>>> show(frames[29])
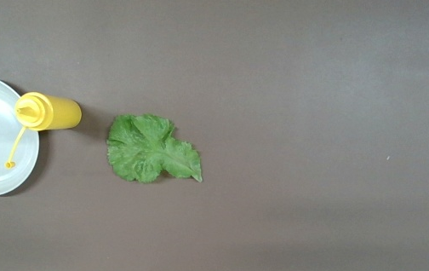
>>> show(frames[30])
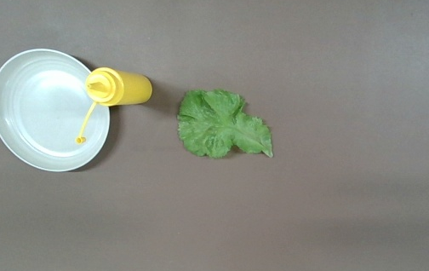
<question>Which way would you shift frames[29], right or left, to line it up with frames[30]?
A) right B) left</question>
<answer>A</answer>
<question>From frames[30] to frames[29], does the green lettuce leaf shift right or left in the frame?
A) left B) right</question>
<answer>A</answer>
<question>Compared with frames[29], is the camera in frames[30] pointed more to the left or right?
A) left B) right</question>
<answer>A</answer>
